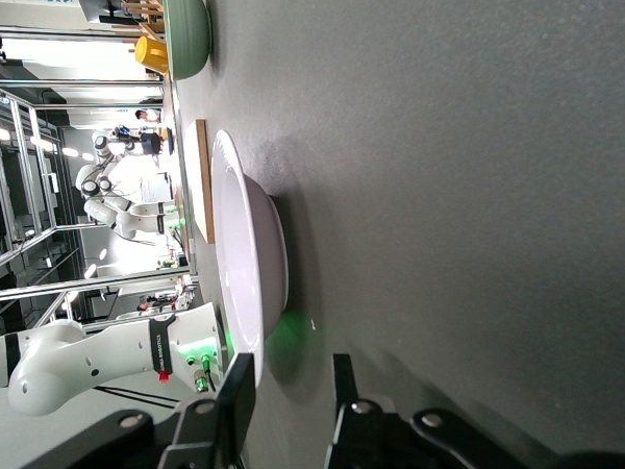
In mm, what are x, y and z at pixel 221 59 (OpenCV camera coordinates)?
(-113, -215, 496)

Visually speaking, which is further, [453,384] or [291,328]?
[291,328]

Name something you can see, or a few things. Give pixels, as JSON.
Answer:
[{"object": "plate", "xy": [249, 269]}]

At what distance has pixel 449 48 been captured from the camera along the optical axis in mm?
122

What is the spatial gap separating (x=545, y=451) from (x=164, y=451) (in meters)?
0.098

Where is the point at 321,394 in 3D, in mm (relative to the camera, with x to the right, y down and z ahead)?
(6, 107, 268)

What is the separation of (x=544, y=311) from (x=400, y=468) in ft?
0.180

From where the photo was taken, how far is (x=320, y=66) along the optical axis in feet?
0.702

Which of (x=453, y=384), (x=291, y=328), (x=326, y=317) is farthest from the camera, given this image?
(x=291, y=328)

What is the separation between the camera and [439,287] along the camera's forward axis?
0.138m

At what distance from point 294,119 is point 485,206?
0.562 feet

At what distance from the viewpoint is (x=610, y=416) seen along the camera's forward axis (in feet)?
0.284

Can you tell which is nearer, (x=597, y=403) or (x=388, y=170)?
(x=597, y=403)

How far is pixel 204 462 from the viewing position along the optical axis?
9.0 cm

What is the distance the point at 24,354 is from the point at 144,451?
85.2 cm

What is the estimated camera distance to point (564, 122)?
9.1 cm

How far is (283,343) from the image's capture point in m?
0.354

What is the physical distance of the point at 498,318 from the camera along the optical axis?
11.4 centimetres
